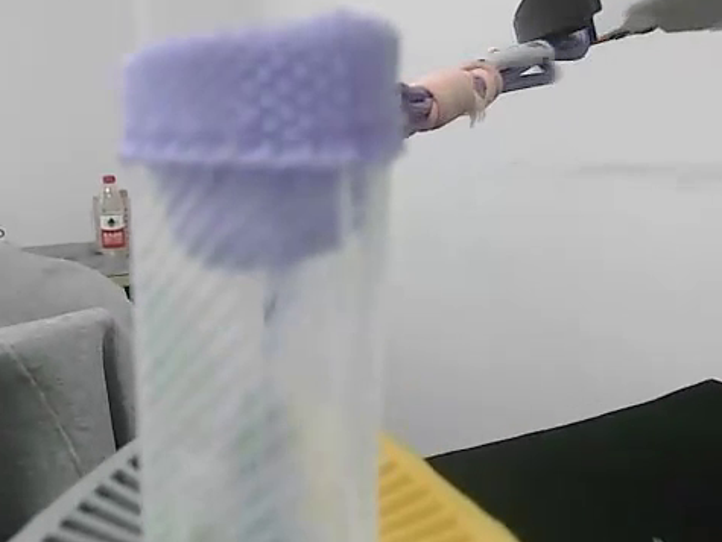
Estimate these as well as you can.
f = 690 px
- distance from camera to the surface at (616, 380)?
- 91.6 cm
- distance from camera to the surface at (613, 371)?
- 92.0 cm
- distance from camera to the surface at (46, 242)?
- 179.6 cm
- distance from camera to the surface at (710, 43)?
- 75.6 cm
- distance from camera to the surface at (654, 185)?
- 83.7 cm
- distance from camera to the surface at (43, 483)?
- 45.6 cm
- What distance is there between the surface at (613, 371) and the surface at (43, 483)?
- 70.4 cm
